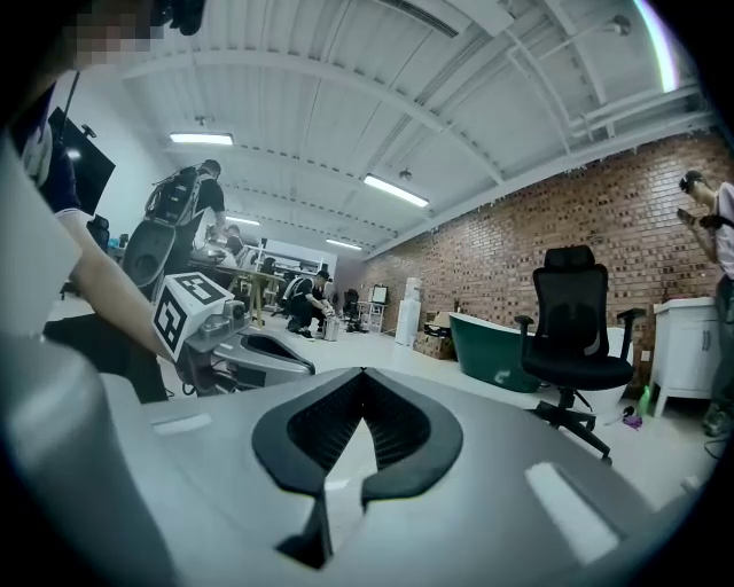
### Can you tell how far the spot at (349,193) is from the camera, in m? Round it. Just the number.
3.45

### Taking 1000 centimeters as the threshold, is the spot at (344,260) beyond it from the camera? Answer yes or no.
no

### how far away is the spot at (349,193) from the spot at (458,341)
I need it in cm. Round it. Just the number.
343

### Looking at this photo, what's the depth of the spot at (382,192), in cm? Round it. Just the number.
318

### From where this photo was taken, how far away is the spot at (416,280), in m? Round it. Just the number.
3.31

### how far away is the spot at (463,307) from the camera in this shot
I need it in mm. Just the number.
2479

